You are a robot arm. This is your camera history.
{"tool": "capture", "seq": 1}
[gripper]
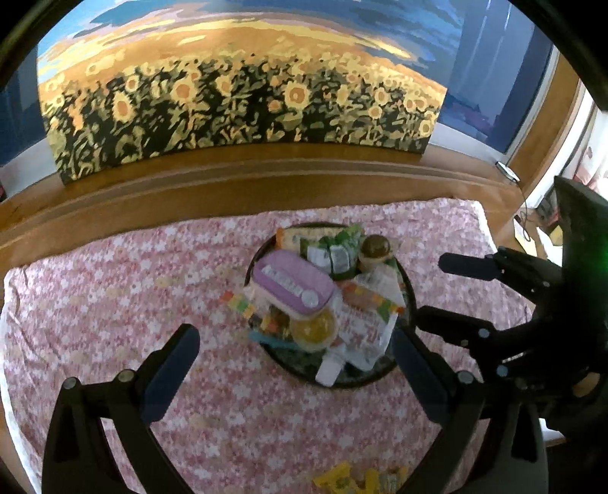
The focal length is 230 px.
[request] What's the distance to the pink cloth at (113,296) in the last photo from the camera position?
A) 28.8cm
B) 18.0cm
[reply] B
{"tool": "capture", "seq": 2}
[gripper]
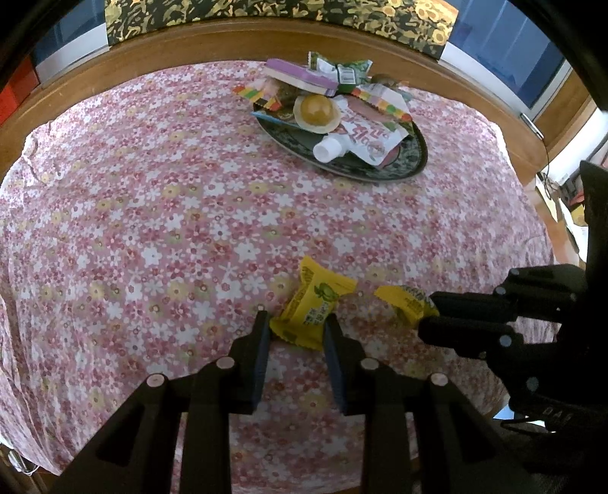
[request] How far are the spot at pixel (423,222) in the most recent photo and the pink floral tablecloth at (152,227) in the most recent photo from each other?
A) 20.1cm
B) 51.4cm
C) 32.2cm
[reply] A
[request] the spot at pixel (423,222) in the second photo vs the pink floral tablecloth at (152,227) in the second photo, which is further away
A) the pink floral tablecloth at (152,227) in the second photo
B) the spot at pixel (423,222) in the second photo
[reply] B
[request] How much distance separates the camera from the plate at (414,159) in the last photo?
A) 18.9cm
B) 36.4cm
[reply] A
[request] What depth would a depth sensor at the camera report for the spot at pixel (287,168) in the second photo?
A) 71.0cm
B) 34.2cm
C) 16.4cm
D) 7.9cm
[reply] C
